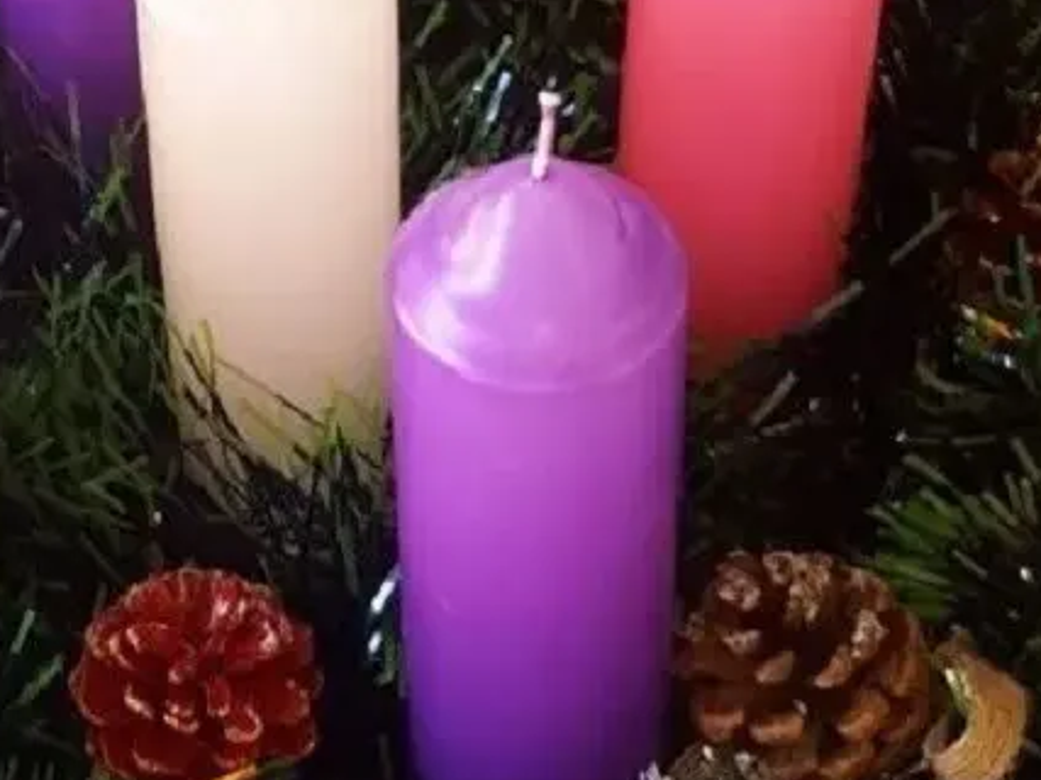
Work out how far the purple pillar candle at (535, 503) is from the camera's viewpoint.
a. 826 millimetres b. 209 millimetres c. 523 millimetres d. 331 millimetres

a

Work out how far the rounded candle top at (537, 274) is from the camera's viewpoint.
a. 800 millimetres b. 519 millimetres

a

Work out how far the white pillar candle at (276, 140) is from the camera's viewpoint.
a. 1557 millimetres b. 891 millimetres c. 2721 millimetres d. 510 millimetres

b

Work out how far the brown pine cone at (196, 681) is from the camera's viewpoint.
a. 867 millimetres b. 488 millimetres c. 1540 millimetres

a

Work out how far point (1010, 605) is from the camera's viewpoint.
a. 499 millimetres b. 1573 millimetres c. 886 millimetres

c

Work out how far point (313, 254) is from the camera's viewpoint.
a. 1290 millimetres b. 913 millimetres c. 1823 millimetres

b

